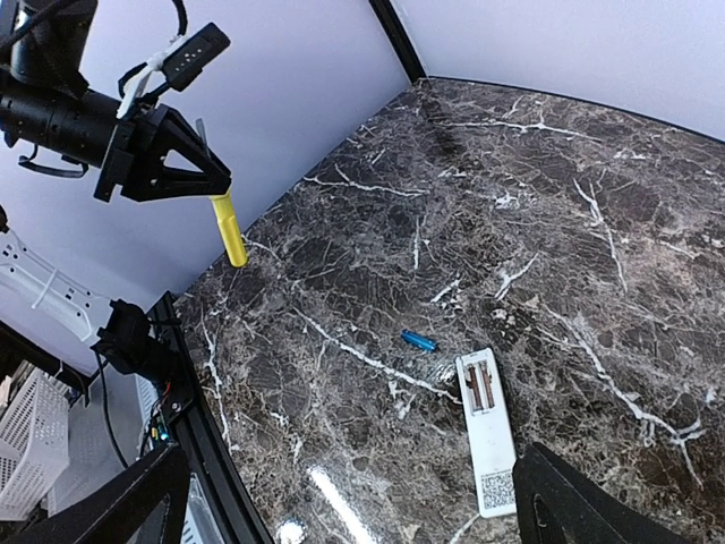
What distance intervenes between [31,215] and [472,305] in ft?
2.33

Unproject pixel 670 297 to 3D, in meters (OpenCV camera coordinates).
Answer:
(0.301, 0.023, 0.281)

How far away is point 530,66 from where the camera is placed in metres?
0.55

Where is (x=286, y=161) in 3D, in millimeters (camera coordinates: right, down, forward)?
(-130, -221, 742)

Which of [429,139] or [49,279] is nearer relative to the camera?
[49,279]

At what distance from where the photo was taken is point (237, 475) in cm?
39.7

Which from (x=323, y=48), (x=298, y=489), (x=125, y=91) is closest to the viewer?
(x=125, y=91)

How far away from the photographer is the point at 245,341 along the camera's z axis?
20.73 inches

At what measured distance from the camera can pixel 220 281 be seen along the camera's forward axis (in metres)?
0.65

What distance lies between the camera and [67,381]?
2.104ft

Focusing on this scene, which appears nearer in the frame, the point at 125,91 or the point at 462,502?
the point at 125,91

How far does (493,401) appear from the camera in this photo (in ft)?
0.99

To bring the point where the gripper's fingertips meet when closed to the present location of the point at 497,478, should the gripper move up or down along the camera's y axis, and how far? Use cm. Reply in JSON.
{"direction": "down", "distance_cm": 10.9}

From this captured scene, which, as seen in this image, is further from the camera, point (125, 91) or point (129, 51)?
point (129, 51)

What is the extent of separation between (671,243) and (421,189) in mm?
339

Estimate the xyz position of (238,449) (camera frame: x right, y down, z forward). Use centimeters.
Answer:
(-13.6, 21.1, 42.0)

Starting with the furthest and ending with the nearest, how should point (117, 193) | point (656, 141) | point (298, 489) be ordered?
point (117, 193)
point (656, 141)
point (298, 489)

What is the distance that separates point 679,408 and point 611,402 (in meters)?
0.06

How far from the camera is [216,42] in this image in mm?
229

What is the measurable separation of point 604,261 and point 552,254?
2.30 inches

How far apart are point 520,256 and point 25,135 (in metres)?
0.48

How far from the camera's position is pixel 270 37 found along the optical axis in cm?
61.8

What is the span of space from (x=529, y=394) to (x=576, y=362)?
0.05 metres

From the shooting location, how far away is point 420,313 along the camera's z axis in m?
0.42

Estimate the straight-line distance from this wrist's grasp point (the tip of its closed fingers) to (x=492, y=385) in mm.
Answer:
253

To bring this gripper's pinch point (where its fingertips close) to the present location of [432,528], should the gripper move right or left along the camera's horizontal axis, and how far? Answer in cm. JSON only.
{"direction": "right", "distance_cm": 6.8}

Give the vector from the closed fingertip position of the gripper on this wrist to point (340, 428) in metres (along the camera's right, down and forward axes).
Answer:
(-0.012, 0.109, 0.285)
